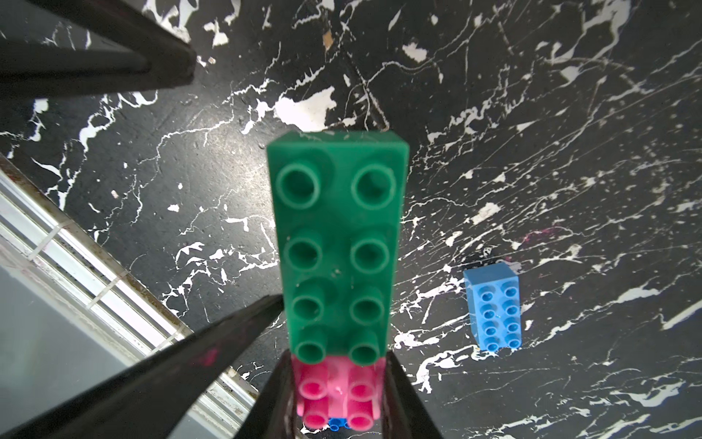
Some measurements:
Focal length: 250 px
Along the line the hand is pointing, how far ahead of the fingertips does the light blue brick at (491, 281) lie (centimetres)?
8.2 cm
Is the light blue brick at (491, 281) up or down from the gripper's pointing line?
down
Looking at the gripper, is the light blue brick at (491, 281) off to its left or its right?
right
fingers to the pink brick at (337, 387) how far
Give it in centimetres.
1.2 cm
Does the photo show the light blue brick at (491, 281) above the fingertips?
yes
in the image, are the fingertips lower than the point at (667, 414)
no
